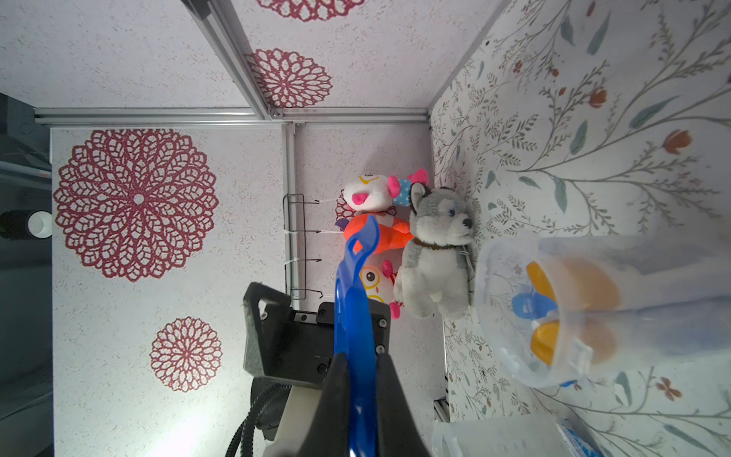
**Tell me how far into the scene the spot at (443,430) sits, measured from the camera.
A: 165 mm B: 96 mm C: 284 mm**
C

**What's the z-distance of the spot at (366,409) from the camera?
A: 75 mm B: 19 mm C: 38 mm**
A

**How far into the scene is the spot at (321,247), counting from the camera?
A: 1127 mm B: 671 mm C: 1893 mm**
B

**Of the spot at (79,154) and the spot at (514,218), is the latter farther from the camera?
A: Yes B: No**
B

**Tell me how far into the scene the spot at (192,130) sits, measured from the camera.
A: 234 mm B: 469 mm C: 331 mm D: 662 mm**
D

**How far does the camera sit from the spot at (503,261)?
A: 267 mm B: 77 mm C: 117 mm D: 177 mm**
D

